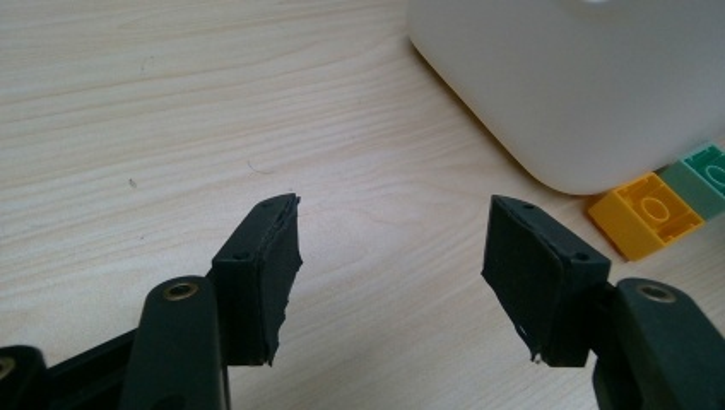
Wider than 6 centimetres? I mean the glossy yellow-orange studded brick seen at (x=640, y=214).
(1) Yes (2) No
2
